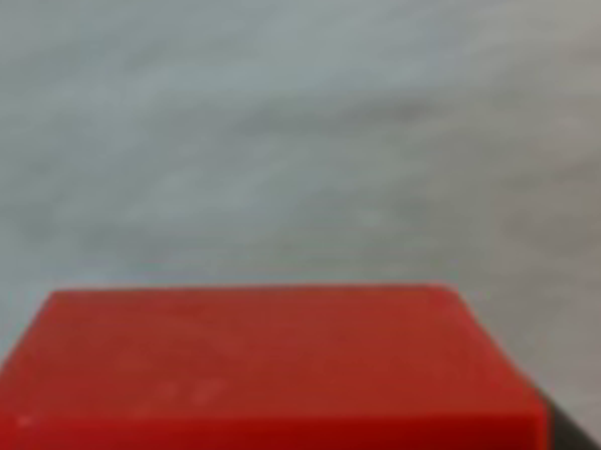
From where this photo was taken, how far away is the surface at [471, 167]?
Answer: 39.1 cm
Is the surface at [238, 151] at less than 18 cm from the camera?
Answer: no
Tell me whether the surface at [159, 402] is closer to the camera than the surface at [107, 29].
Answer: yes
